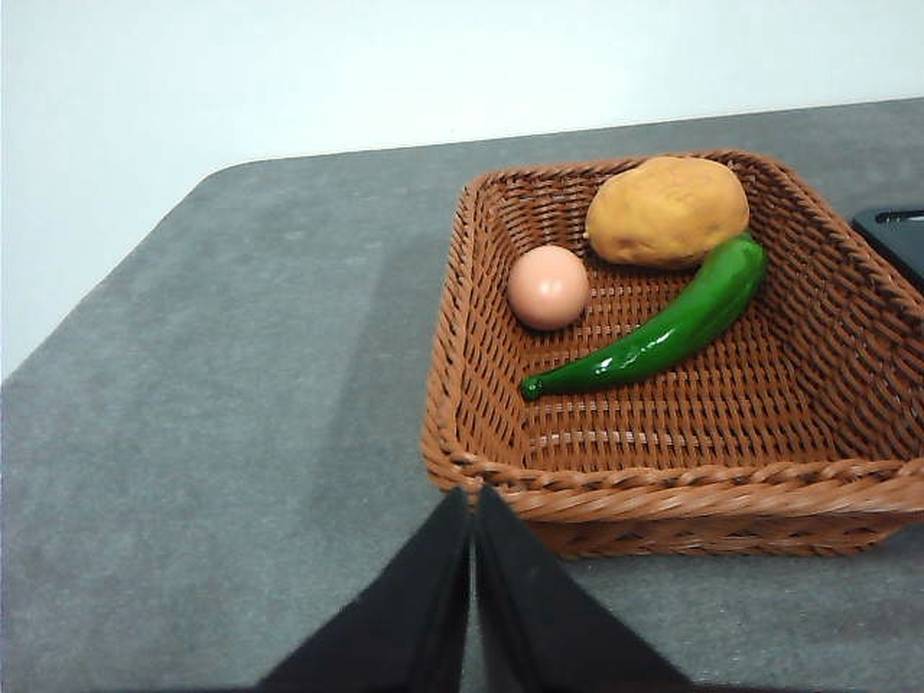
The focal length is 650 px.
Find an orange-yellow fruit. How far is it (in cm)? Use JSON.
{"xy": [667, 212], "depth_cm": 36.2}
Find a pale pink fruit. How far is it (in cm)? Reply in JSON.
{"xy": [549, 286], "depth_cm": 33.7}
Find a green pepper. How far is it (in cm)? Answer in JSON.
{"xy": [657, 329], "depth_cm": 31.2}
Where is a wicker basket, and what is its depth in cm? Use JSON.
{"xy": [679, 493], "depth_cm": 19.3}
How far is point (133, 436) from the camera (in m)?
0.335
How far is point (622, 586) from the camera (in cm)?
23.7
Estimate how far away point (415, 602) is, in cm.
8.2
